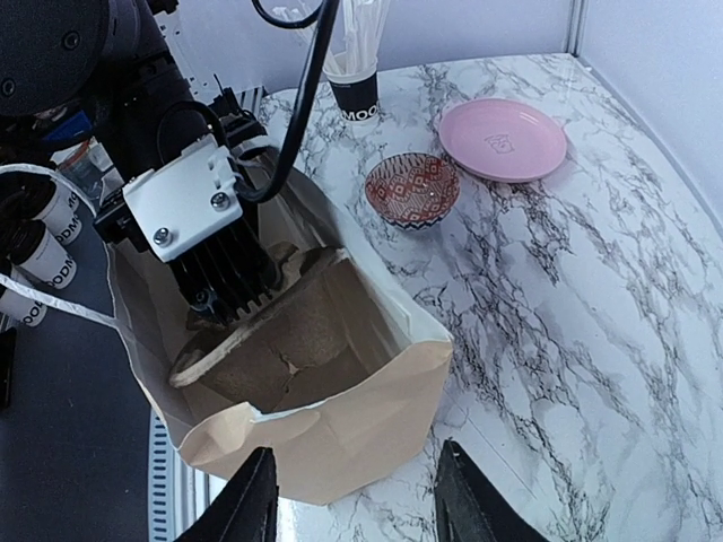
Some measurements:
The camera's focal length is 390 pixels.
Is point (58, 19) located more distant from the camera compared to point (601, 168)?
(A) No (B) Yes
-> (A) No
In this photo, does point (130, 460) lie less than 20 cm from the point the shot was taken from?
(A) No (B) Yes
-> (A) No
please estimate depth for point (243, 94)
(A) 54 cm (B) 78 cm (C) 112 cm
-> (B) 78 cm
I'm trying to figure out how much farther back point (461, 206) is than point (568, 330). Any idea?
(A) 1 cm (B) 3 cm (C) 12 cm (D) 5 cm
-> (C) 12 cm
